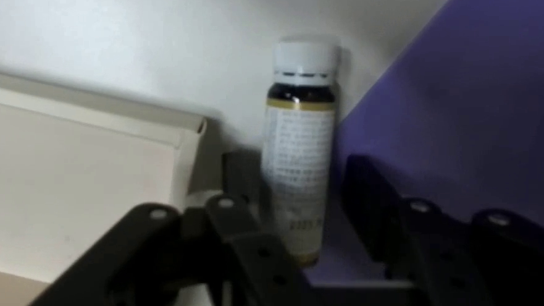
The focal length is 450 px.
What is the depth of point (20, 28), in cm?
17.1
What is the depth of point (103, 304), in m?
0.09
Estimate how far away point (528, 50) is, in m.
0.16
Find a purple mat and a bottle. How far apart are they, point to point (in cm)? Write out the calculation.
Purple mat: pixel (496, 62), depth: about 16.1 cm
Bottle: pixel (298, 148), depth: about 14.9 cm
Gap across the image: about 7.8 cm
Depth gap = 16.1 - 14.9 = 1.2 cm
Total distance = sqrt(gap across the image^2 + depth gap^2) = sqrt(7.8^2 + 1.2^2) = 7.9 cm
